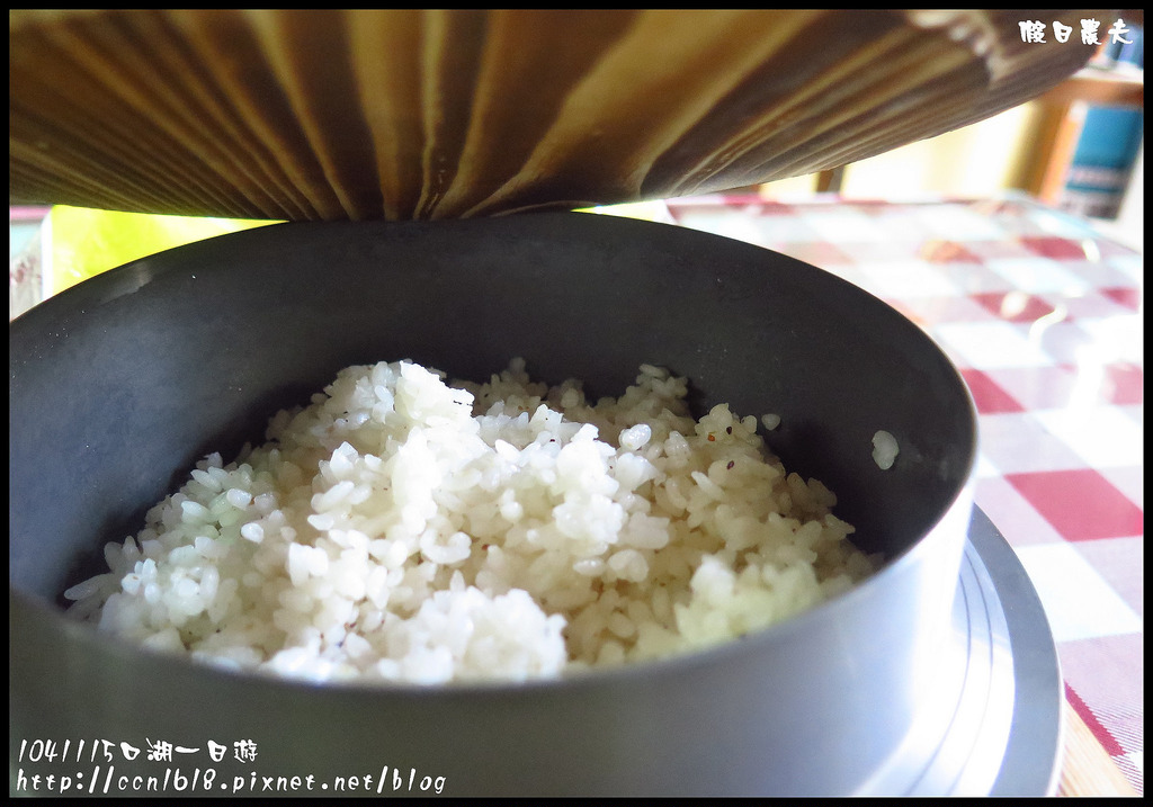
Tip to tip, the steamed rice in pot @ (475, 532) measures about 5.0in.
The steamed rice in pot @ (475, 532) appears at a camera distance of 6.9in.
